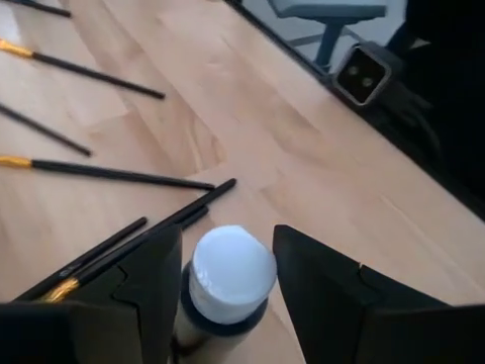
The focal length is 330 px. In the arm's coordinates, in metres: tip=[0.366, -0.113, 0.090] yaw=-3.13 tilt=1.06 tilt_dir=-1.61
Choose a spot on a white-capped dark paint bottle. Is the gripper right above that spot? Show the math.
White-capped dark paint bottle: at (227, 275)
Going straight down, the gripper lands at: (229, 242)
Error right in the image ≈ -0.002 m
Error up in the image ≈ -0.012 m
Image right, in the arm's axes = (cos(yaw), sin(yaw)) = (cos(-3.13), sin(-3.13)) = (-1.000, -0.012)
Image up, in the arm's axes = (-sin(yaw), cos(yaw)) = (0.012, -1.000)
Move = error right · image right + error up · image up = -0.002 · (-1.000, -0.012) + (-0.012) · (0.012, -1.000) = (0.002, 0.012) m
Goal = tip + move = (0.366, -0.113) + (0.002, 0.012) = (0.368, -0.101) m
Length of the move = √(0.002² + 0.012²) = 0.012 m
Lined up (within 0.02 m)? 0.012 < 0.02, so yes
